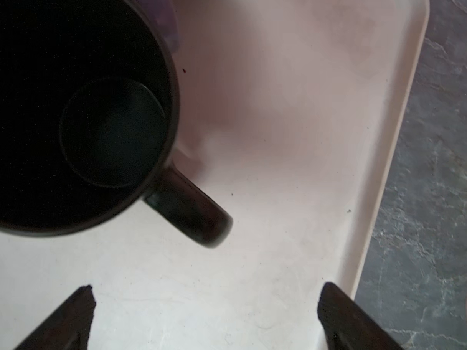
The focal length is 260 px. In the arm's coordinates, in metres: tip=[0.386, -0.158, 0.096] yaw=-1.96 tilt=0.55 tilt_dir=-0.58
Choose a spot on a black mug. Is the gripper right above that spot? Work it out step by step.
Black mug: at (35, 98)
Going straight down, the gripper lands at: (190, 240)
Offset right in the picture ≈ -0.084 m
Offset up in the picture ≈ 0.080 m
Picture right, in the arm's axes = (cos(yaw), sin(yaw)) = (cos(-1.96), sin(-1.96)) = (-0.379, -0.925)
Picture up, in the arm's axes = (-sin(yaw), cos(yaw)) = (0.925, -0.379)
Move = offset right × picture right + offset up × picture up = -0.084 × (-0.379, -0.925) + 0.080 × (0.925, -0.379) = (0.106, 0.047) m
Goal = tip + move = (0.386, -0.158) + (0.106, 0.047) = (0.492, -0.111) m
Distance to move = √(0.106² + 0.047²) = 0.116 m
Lined up (within 0.02 m)? 0.116 ≥ 0.02, so no
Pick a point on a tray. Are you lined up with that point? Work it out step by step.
Tray: at (279, 202)
Going straight down, the gripper lands at: (190, 240)
Offset right in the picture ≈ 0.063 m
Offset up in the picture ≈ 0.023 m
Picture right, in the arm's axes = (cos(yaw), sin(yaw)) = (cos(-1.96), sin(-1.96)) = (-0.379, -0.925)
Picture up, in the arm's axes = (-sin(yaw), cos(yaw)) = (0.925, -0.379)
Move = offset right × picture right + offset up × picture up = 0.063 × (-0.379, -0.925) + 0.023 × (0.925, -0.379) = (-0.003, -0.067) m
Goal = tip + move = (0.386, -0.158) + (-0.003, -0.067) = (0.383, -0.225) m
Distance to move = √((-0.003)² + (-0.067)²) = 0.067 m
Lined up (within 0.02 m)? 0.067 ≥ 0.02, so no
